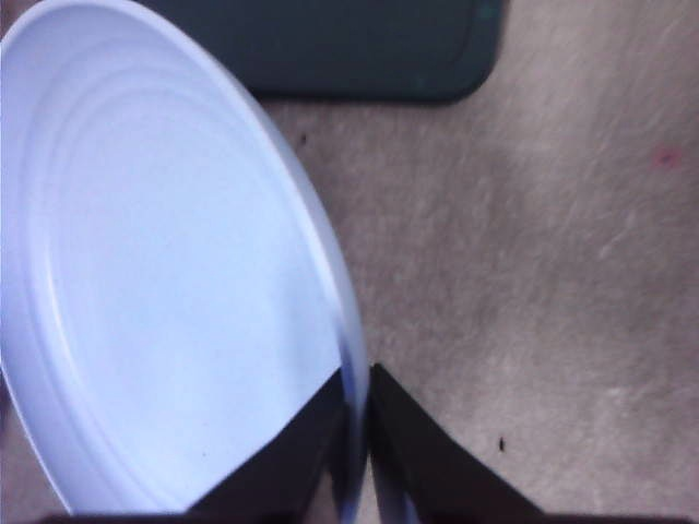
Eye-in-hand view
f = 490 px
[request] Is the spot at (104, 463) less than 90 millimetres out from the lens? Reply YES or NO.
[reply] NO.
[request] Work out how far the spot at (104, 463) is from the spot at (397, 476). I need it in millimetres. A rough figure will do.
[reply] 178 millimetres.
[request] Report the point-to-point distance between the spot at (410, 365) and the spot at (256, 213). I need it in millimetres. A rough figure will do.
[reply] 112 millimetres.
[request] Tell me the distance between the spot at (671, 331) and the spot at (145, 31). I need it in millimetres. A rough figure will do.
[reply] 205 millimetres.
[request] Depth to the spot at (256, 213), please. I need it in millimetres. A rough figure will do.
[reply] 134 millimetres.
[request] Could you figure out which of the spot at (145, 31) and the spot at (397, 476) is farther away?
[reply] The spot at (145, 31).
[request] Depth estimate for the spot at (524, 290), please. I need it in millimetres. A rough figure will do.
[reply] 208 millimetres.
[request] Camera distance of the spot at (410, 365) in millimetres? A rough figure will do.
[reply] 216 millimetres.
